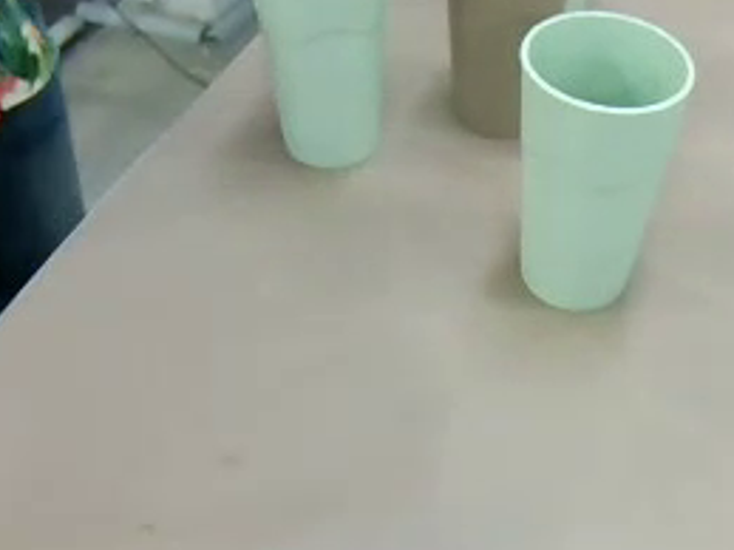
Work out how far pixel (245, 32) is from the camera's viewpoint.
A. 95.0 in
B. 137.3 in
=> A
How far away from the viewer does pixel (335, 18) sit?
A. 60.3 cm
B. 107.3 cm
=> A
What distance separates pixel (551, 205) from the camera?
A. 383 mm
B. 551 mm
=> B
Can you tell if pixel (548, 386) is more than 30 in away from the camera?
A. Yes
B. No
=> B
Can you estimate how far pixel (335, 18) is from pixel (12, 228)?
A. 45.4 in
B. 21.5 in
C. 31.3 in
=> B
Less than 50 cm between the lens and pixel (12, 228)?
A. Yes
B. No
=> B
